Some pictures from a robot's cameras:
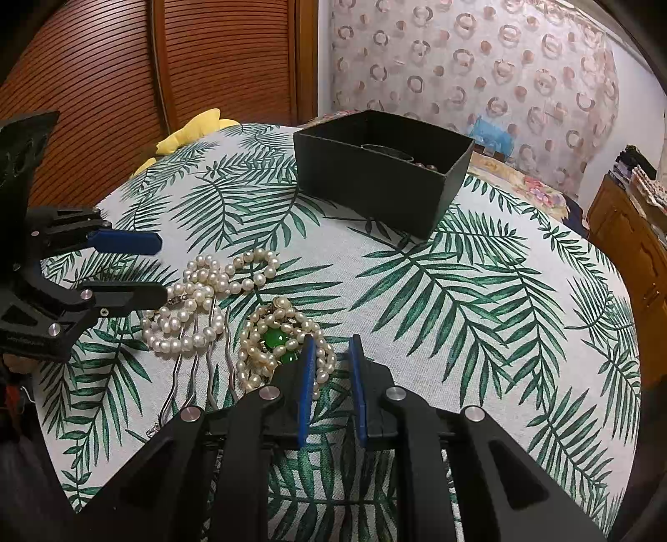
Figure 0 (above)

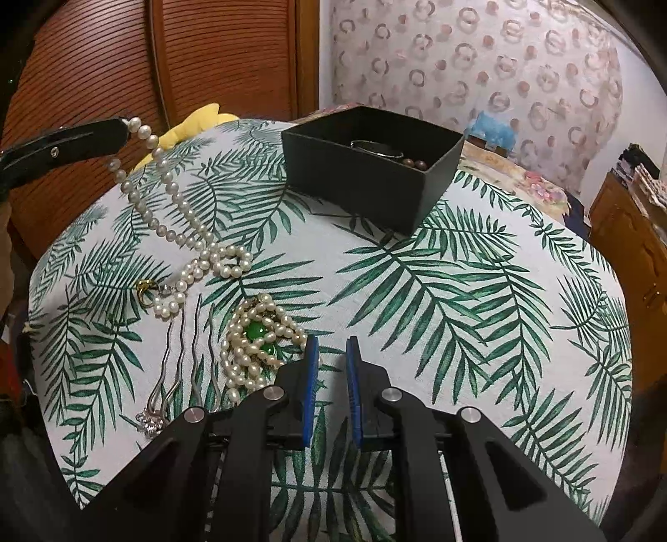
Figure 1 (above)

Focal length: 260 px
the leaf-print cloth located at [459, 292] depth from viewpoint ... 15.8 centimeters
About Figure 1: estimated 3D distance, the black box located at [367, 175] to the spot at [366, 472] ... 18.1 centimeters
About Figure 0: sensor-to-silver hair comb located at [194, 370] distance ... 12.1 centimeters
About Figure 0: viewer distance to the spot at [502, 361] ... 12.1 centimeters
